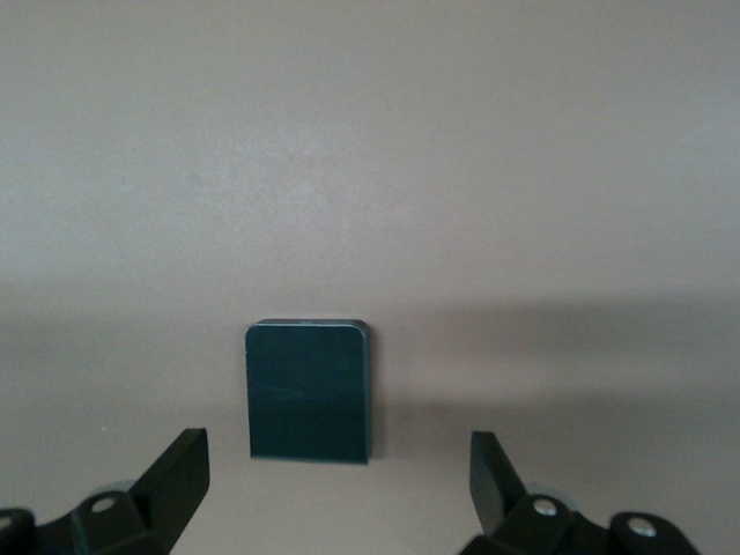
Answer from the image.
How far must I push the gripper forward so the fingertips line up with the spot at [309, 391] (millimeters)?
93mm
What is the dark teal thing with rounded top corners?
A squarish, block-like object
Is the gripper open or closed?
It is open
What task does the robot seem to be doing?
It seems to be reaching for the dark object in front of it, perhaps to grasp it.
